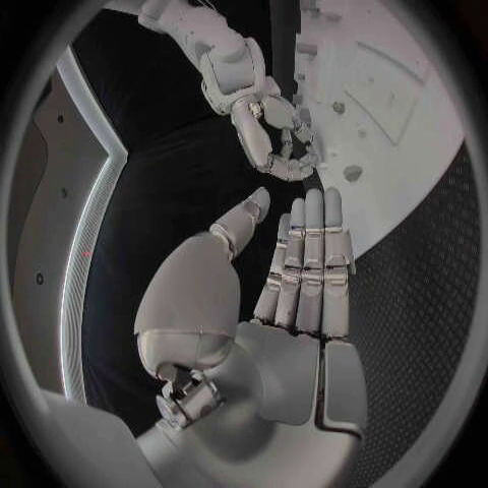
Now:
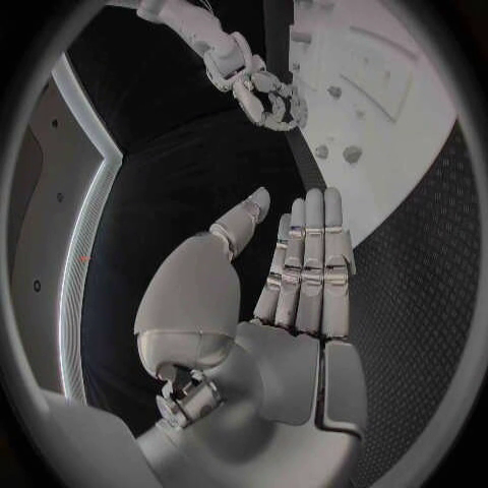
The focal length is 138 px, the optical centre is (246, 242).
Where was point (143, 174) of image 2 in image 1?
[147, 173]
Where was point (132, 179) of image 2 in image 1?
[136, 177]
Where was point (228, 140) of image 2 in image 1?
[232, 144]
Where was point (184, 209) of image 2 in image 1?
[186, 211]
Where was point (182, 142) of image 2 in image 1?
[186, 143]
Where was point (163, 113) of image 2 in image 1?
[168, 113]
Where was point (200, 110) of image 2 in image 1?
[205, 111]
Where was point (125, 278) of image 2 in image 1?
[126, 276]
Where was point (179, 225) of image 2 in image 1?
[181, 226]
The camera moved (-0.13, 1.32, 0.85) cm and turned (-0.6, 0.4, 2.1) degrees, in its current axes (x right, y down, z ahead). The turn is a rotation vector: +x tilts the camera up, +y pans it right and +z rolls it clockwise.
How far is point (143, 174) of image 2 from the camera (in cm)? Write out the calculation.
In image 1: (147, 173)
Lens distortion: too large to triangulate
Depth by eye ≈ 106.6 cm
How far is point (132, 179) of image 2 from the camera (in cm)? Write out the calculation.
In image 1: (136, 177)
Lens distortion: too large to triangulate
Depth by eye ≈ 105.7 cm
